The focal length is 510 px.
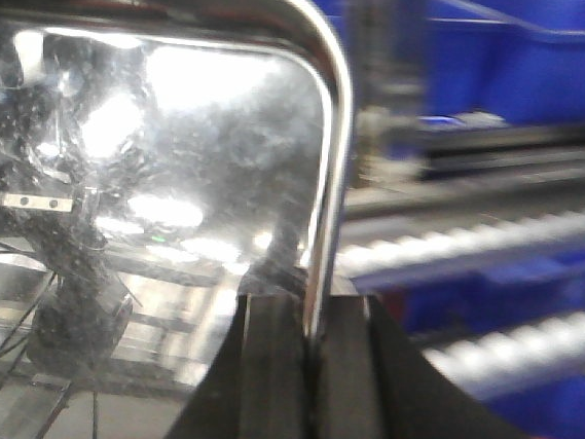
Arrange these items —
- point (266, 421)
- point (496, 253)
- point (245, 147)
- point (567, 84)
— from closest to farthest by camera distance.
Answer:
point (266, 421), point (245, 147), point (496, 253), point (567, 84)

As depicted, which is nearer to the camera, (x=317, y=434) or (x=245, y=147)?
(x=317, y=434)

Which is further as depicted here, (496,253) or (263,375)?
(496,253)

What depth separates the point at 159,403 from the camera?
176 millimetres

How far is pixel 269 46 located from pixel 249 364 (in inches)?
4.20

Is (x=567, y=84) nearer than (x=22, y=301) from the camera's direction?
No

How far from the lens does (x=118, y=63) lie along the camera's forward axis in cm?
17.2

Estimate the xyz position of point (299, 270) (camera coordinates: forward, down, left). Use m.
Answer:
(0.163, 0.016, -0.002)

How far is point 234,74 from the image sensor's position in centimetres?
16.5

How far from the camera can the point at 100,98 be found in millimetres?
174

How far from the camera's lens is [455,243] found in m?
0.567

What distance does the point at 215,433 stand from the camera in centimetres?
7.8

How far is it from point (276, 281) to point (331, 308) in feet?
0.193

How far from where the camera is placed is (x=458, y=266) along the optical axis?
56.2 cm

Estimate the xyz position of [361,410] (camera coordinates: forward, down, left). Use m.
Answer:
(0.085, 0.031, -0.011)

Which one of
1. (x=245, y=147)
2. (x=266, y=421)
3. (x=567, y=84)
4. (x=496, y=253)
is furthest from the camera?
(x=567, y=84)

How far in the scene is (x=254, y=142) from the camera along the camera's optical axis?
0.542ft

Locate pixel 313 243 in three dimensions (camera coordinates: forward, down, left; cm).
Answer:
(12.5, 0.6, -0.5)

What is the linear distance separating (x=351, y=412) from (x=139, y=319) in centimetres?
11.0

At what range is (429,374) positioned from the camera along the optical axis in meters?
0.087

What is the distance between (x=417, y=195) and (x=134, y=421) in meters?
0.466

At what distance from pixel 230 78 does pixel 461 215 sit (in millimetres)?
486

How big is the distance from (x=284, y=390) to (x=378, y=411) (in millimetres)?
16
